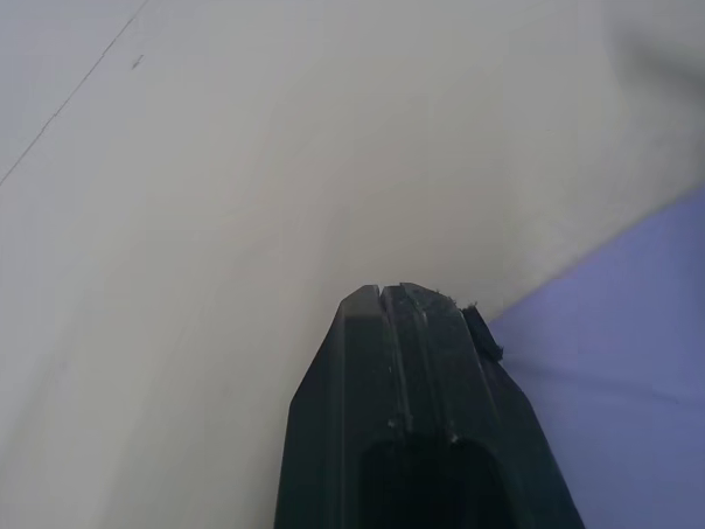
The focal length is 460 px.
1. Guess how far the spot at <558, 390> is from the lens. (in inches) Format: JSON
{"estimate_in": 3.1}
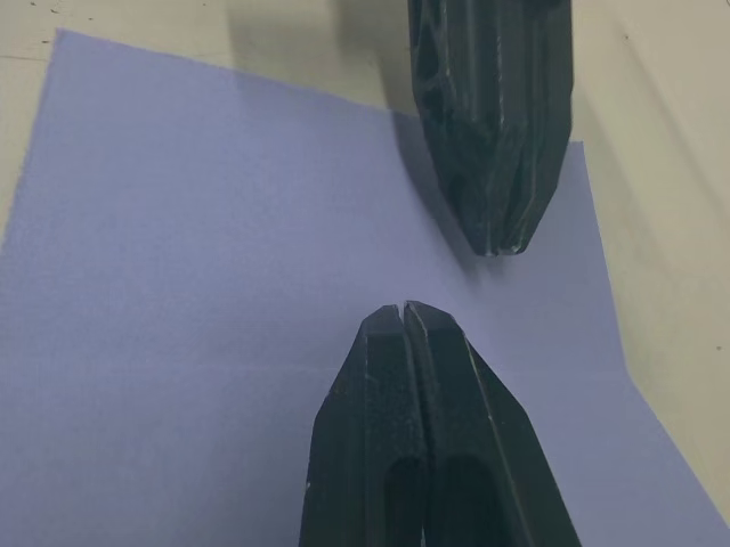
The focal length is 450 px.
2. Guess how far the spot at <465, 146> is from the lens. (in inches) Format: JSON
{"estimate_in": 3.8}
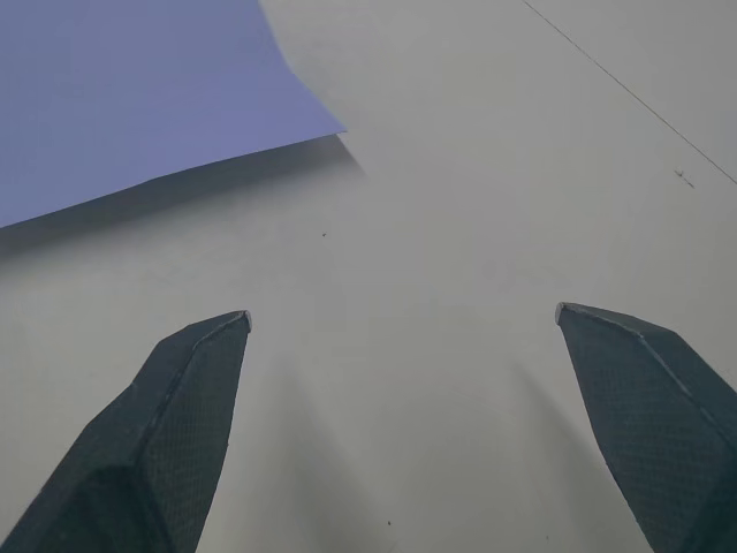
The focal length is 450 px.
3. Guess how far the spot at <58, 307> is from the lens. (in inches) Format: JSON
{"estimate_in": 5.5}
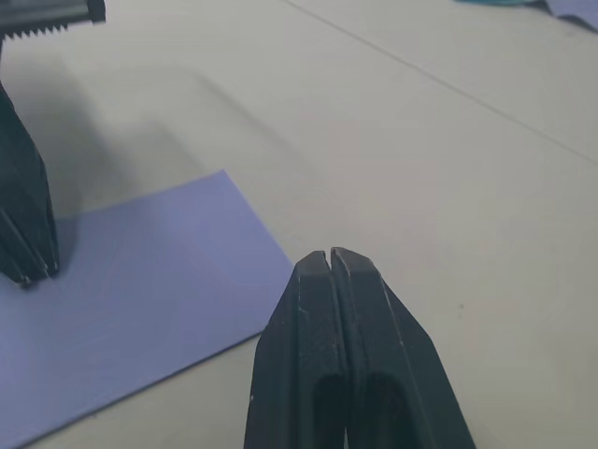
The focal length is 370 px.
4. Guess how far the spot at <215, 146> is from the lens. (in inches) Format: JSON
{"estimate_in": 6.7}
